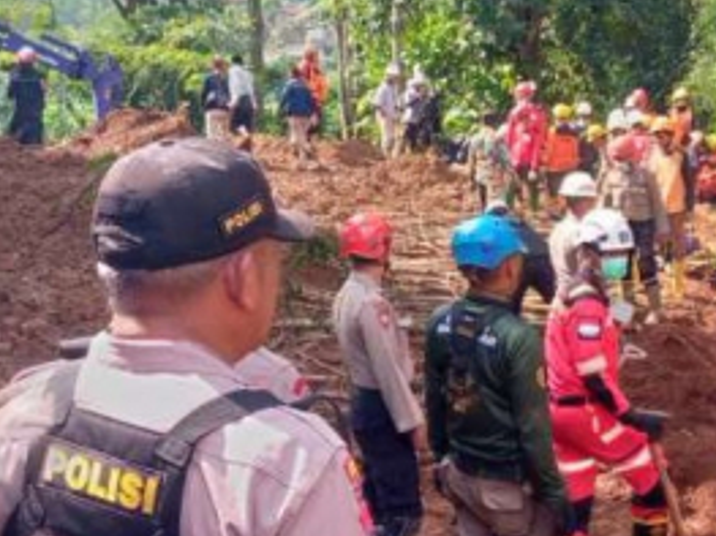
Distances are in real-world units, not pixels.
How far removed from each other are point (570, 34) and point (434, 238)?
8297 millimetres

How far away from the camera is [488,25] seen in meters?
24.0

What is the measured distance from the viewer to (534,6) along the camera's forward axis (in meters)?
23.9

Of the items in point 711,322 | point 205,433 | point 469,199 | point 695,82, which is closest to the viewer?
point 205,433

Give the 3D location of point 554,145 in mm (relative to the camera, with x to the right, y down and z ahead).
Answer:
(2306, -1441, 18308)

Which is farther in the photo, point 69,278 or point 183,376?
point 69,278

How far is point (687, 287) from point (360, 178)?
19.3 ft

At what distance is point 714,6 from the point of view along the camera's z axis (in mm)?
31437

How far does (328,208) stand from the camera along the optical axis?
1853cm

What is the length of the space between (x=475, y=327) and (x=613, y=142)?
904 centimetres

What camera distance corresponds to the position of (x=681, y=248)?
15982 mm

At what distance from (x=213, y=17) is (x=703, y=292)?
24814 mm

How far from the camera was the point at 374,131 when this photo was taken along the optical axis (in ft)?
93.6

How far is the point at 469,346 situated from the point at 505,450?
406mm

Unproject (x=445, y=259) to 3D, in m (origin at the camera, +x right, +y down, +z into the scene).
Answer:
(0.90, -0.08, 16.02)

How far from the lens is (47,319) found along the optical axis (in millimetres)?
12543

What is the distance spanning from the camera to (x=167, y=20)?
3937 centimetres

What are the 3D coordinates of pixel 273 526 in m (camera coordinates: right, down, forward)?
(-0.11, 0.34, 2.03)

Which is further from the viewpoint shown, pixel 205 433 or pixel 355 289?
pixel 355 289

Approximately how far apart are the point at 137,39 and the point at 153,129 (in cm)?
1687

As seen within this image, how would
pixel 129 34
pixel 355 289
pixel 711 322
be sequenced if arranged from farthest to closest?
pixel 129 34 → pixel 711 322 → pixel 355 289

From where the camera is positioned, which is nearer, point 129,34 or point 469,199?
point 469,199

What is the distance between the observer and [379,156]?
23.7m
